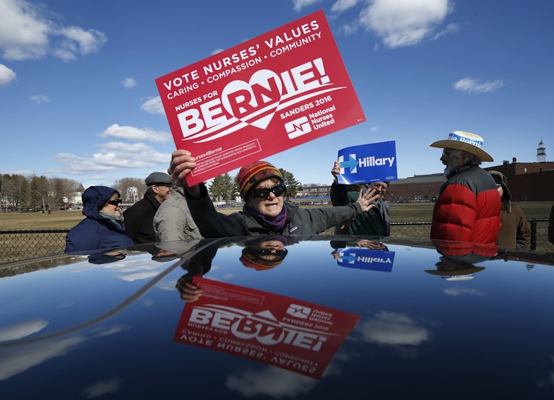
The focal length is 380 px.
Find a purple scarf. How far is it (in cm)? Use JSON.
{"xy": [271, 222], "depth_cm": 174.7}
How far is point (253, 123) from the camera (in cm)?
131.8
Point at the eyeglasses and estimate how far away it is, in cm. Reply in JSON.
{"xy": [268, 190], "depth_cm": 172.8}
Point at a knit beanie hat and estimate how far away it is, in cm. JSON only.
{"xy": [255, 176], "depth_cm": 173.6}
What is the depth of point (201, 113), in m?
1.324
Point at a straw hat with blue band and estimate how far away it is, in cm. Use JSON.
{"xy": [464, 144], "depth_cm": 205.4}
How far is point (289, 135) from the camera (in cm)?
132.2
